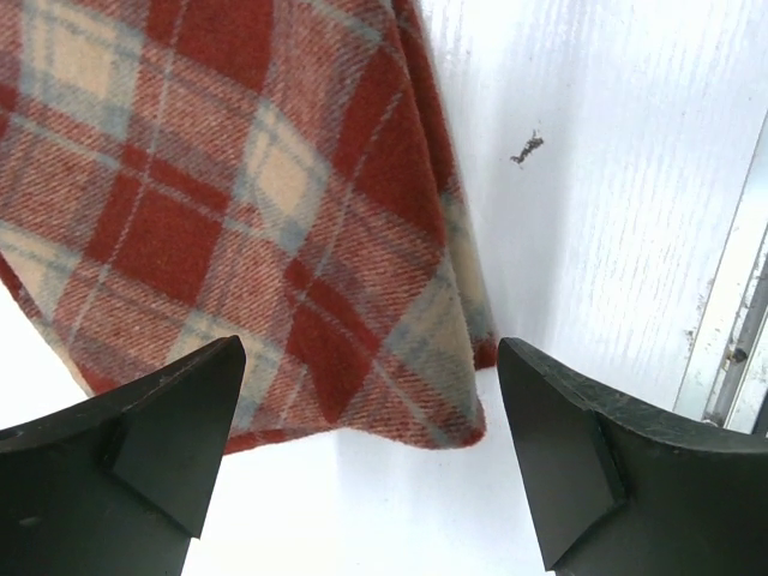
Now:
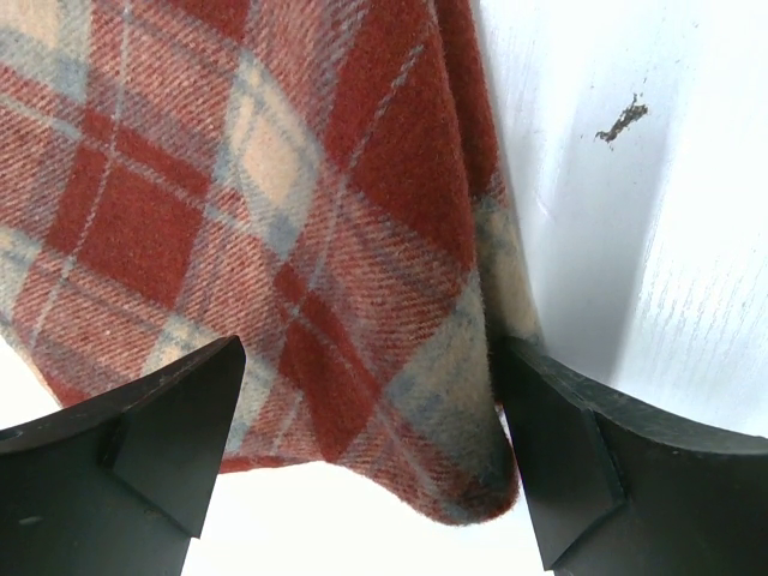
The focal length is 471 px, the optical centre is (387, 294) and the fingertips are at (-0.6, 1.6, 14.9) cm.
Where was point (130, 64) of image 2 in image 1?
[166, 109]
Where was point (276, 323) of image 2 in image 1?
[285, 309]
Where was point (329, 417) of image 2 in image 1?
[330, 382]
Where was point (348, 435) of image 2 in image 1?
[347, 395]
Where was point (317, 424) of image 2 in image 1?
[320, 391]
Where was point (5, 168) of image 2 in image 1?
[53, 193]
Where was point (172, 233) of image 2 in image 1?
[194, 242]
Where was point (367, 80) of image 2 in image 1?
[364, 116]
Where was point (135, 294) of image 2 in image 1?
[161, 295]
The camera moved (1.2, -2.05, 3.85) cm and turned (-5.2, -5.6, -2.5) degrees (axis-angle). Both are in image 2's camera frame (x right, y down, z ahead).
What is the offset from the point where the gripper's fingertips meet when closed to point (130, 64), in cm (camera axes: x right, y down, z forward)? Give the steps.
In image 1: (166, 109)
Lens distortion: small
Corrected for the turn = (166, 109) rotated by (5.2, 5.6, 2.5) degrees = (221, 58)
Shift in x = 221 − 130 = 91 px
Pixels from centre = 221 − 387 = -166 px
Depth = (focal length × move right − pixels from centre × move ahead) ÷ shift = (471 × 1.2 − (-166) × 3.85) ÷ 91 = (565.2 − (-639.1)) ÷ 91 = 1204.3 ÷ 91 = 13.2 cm
Right of the camera ≈ -7.3 cm
Down from the camera ≈ -6.6 cm
Offset = (right, down, depth) − fingertips = (-7.3, -6.6, 13.2) − (-0.6, 1.6, 14.9) = (-6.7, -8.2, -1.7) cm
Between the fingers? no
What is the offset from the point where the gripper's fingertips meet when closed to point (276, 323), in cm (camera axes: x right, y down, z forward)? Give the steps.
In image 1: (285, 309)
Lens distortion: small
Corrected for the turn = (285, 309) rotated by (5.2, 5.6, 2.5) degrees = (333, 263)
Shift in y = 263 − 323 = -60 px
Pixels from centre = 263 − 294 = -31 px
Depth = (focal length × move down − pixels from centre × move ahead) ÷ shift = (471 × (-2.05) − (-31) × 3.85) ÷ (-60) = (-965.55 − (-119.35)) ÷ (-60) = -846.2 ÷ (-60) = 14.1 cm
Right of the camera = (x − centre x) × depth ÷ focal length = (276 − 387) × 14.1 ÷ 471 = -3.3 cm
Down from the camera = (y − centre y) × depth ÷ focal length = (323 − 294) × 14.1 ÷ 471 = 0.9 cm
Offset = (right, down, depth) − fingertips = (-3.3, 0.9, 14.1) − (-0.6, 1.6, 14.9) = (-2.7, -0.7, -0.8) cm
Between the fingers? maybe
